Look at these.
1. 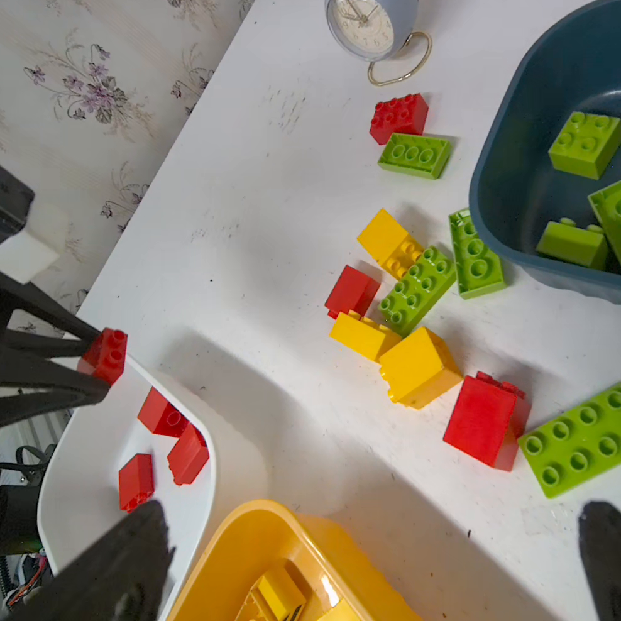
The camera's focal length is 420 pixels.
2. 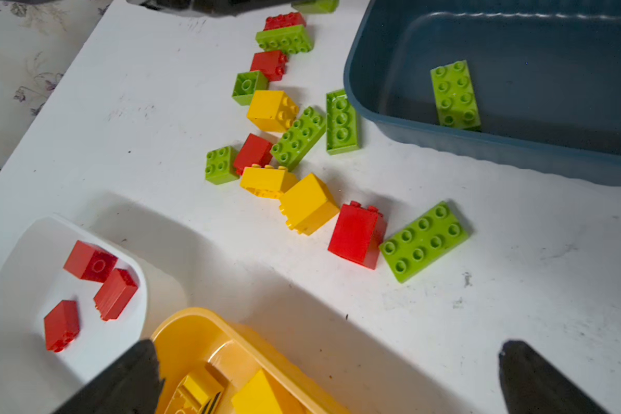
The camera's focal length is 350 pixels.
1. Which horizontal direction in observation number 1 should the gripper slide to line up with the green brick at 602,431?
Right.
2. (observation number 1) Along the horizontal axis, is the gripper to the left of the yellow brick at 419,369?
Yes.
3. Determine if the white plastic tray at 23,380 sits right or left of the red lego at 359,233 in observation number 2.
Left.
